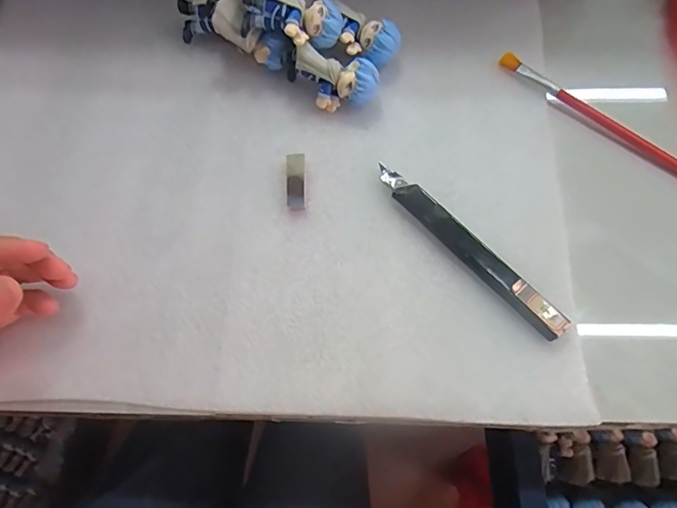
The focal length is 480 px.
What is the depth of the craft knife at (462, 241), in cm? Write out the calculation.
Opposite edges: (379, 168), (563, 333)
Real size parallel to the image plane ≈ 14.2 cm
Apparent size = √((563 - 379)² + (333 - 168)²) = 247 px
Depth = focal length × real size / apparent size = 480 × 14.2 / 247 = 27.6 cm
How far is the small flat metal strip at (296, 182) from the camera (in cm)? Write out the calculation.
Opposite edges: (295, 153), (296, 210)
Real size parallel to the image plane ≈ 3.6 cm
Apparent size = √((296 - 295)² + (210 - 153)²) = 57 px
Depth = focal length × real size / apparent size = 480 × 3.6 / 57 = 30.3 cm
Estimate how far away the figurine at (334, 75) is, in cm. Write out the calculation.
Opposite edges: (295, 71), (378, 71)
Real size parallel to the image plane ≈ 5.4 cm
Apparent size = 378 - 295 = 83 px
Depth = focal length × real size / apparent size = 480 × 5.4 / 83 = 31.2 cm
